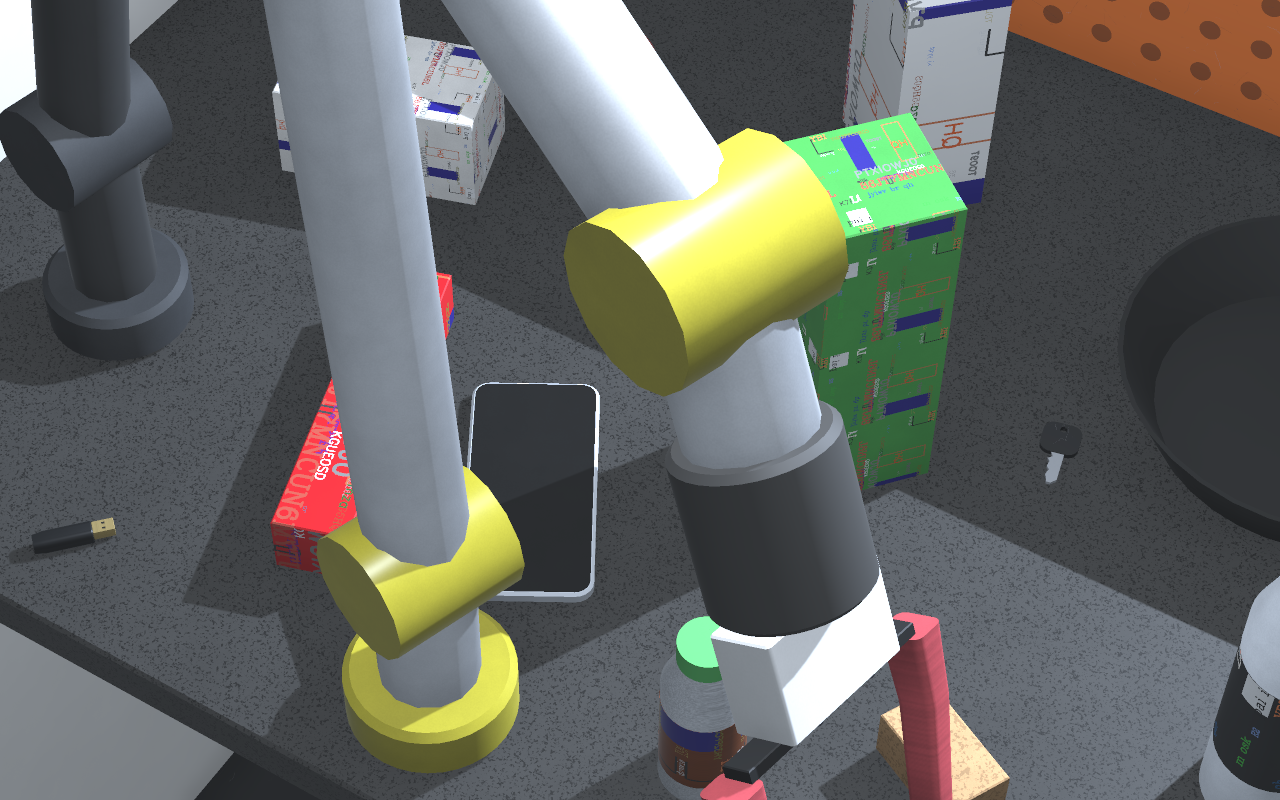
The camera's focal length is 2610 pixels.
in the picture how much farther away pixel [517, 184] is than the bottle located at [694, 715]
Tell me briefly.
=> 0.35 meters behind.
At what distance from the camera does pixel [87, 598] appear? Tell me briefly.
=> 1.41 meters from the camera.
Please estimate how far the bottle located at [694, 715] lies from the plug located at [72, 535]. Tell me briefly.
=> Roughly 0.38 meters.
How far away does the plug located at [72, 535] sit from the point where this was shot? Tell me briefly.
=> I'd say 1.42 meters.
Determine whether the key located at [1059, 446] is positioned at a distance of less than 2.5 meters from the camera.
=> yes
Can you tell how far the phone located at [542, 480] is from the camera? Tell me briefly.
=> Approximately 1.45 meters.
